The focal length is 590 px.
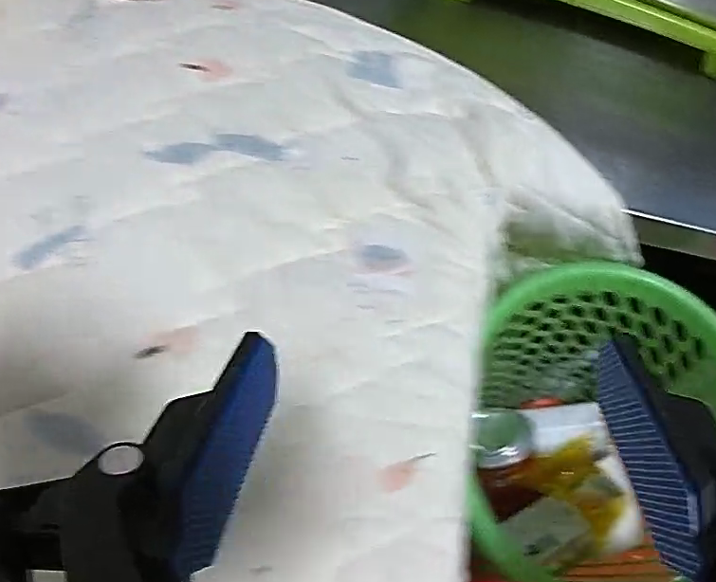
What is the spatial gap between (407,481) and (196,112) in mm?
266

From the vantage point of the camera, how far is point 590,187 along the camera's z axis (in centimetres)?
38.2

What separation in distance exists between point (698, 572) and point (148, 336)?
0.268 metres

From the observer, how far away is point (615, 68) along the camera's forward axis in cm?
48.0

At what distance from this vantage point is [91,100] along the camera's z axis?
1.198 feet

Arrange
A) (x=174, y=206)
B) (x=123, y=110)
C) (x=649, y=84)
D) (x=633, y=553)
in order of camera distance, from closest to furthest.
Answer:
(x=174, y=206), (x=123, y=110), (x=633, y=553), (x=649, y=84)

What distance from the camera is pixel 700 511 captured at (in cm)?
6.8

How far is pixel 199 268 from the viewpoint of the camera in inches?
12.17

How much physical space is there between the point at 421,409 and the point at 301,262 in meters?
0.103

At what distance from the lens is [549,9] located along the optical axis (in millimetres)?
519

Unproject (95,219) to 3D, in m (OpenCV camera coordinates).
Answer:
(-0.155, -0.036, 0.317)

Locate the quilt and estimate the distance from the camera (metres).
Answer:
[147,187], 0.332 metres

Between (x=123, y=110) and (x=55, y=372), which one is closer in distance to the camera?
(x=55, y=372)

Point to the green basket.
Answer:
[631,287]

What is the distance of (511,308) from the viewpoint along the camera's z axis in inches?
16.07

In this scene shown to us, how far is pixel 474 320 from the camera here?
12.65 inches

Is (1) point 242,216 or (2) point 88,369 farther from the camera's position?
(1) point 242,216

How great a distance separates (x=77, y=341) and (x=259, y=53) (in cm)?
25.3

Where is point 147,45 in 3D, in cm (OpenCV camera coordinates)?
(-16.9, -18.1, 40.3)
